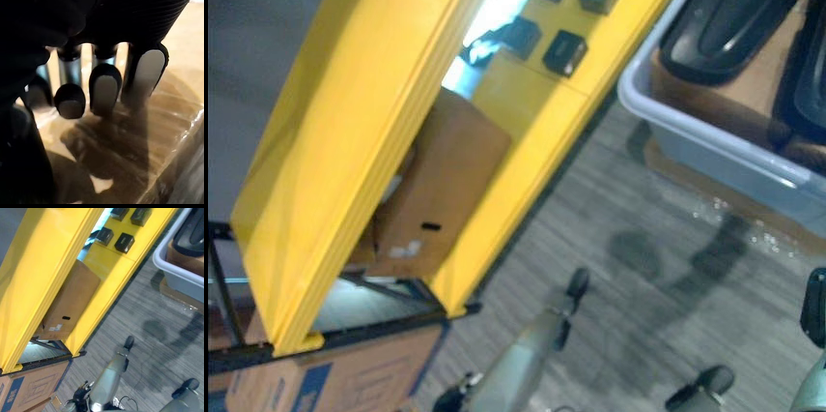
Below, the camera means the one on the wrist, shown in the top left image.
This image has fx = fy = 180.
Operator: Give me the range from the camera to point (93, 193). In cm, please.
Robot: From the viewpoint of this photo, point (93, 193) is 9.9 centimetres away.
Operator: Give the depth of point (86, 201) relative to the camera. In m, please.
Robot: The distance from the camera to point (86, 201) is 0.098 metres.
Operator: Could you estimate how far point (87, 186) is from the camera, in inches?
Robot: Looking through the camera, point (87, 186) is about 4.0 inches away.
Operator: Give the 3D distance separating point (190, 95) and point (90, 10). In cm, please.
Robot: The estimated distance from point (90, 10) to point (190, 95) is 12.2 centimetres.
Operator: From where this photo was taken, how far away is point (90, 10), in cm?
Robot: The range from the camera to point (90, 10) is 7.1 centimetres.
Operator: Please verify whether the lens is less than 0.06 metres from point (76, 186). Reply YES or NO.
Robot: NO
